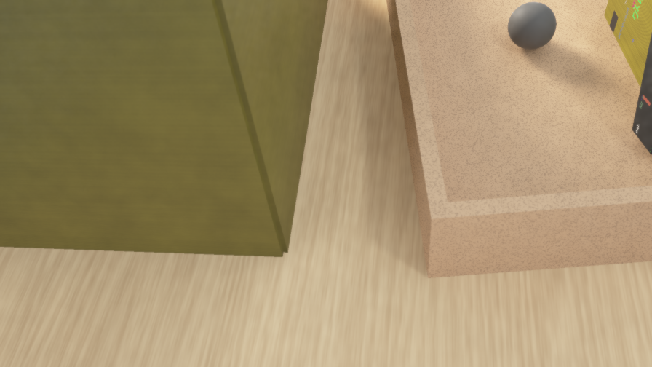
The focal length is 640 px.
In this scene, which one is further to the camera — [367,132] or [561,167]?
[367,132]

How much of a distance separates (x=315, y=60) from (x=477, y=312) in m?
0.286

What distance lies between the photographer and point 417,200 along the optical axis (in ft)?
1.652

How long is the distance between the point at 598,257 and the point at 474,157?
0.418 feet

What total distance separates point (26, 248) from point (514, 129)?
0.415 meters

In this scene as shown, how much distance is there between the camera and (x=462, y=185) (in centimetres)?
51.5

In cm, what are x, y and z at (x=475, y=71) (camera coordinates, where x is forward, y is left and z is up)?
(59.4, -13.8, 10.3)

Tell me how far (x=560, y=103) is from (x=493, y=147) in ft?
0.259

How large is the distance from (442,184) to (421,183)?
30 mm

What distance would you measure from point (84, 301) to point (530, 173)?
1.181 ft

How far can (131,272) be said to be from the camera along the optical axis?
497 mm

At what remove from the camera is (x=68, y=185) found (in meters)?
0.445

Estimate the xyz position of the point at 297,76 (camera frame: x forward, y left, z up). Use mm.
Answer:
(521, 23, 86)

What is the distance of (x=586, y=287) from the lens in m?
0.453

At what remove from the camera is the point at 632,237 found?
0.435 m

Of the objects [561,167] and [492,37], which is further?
[492,37]

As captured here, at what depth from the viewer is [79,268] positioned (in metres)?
0.504

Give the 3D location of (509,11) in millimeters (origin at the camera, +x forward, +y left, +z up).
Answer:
(643, -183, 172)

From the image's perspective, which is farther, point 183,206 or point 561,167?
point 561,167

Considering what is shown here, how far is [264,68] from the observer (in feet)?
1.332

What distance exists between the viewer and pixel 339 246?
1.619ft

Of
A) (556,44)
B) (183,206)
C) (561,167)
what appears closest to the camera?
(183,206)

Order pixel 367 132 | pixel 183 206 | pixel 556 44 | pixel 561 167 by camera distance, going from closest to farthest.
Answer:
pixel 183 206 → pixel 561 167 → pixel 367 132 → pixel 556 44
